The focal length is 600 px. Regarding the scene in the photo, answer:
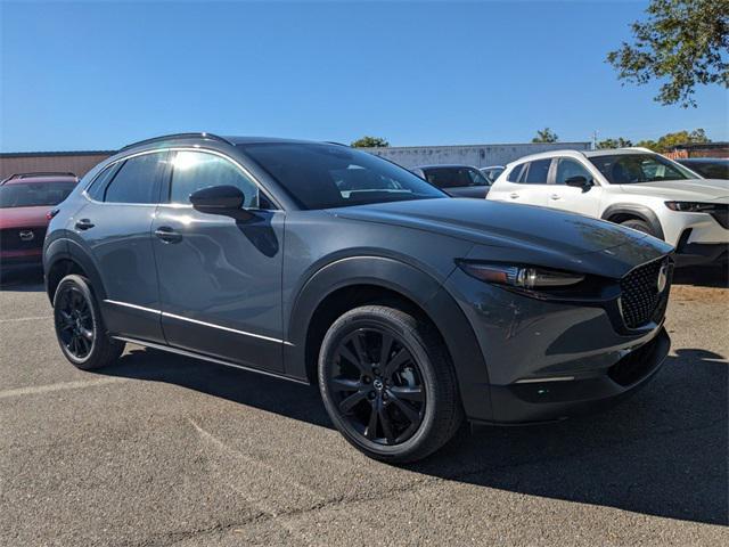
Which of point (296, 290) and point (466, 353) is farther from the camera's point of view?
point (296, 290)

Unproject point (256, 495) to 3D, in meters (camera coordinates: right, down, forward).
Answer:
(-0.50, 1.03, 2.80)

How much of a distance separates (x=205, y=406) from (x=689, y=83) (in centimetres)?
1437

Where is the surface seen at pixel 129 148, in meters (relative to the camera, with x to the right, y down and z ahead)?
(-1.82, -0.97, 4.67)

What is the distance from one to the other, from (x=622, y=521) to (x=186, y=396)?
284 centimetres

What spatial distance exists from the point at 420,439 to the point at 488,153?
144 feet

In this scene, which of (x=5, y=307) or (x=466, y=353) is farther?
(x=5, y=307)

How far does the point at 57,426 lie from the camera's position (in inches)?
145

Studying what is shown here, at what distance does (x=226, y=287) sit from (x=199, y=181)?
833mm

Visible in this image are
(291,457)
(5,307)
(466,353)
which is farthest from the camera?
(5,307)

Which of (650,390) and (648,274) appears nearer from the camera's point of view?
(648,274)

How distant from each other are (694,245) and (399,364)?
194 inches

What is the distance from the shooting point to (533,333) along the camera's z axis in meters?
2.56

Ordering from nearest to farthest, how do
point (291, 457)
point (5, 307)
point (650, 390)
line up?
point (291, 457) < point (650, 390) < point (5, 307)

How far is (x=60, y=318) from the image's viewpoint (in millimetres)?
4902

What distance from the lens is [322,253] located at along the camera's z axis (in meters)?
3.11

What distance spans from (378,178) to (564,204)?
4.67 metres

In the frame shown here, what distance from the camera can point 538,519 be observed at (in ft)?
8.28

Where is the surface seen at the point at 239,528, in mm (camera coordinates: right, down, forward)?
(-525, 1071, 2539)

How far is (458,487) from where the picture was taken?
280 cm

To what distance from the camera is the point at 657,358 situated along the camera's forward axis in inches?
121

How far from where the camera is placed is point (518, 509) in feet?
8.52

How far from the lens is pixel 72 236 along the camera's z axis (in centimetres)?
465
